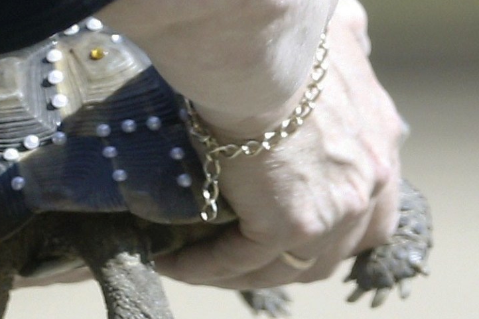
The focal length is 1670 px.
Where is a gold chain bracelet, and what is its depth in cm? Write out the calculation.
Pixel: (251, 143)
Edges: (202, 186), (327, 54)
Size in the image = sqrt((327 - 202)^2 + (186 - 54)^2) = 182 px
Real size: about 7.0 cm
Depth = focal length * real size / size in the image = 1670 * 7.0 / 182 = 64.2 cm
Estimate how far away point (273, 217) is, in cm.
66.9
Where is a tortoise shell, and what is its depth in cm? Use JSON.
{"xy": [44, 142], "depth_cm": 68.0}
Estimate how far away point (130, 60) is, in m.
0.698
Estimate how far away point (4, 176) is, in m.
0.674
